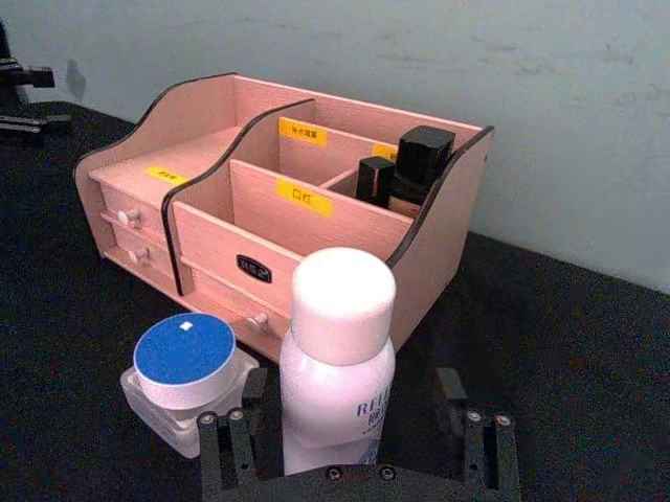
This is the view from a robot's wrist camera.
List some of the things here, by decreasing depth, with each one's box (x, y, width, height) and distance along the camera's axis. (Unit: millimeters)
1. pink wooden desk organizer: [74, 74, 419, 287], 326 mm
2. cosmetic jar with blue lid: [121, 313, 138, 145], 213 mm
3. white spray bottle: [280, 248, 116, 227], 134 mm

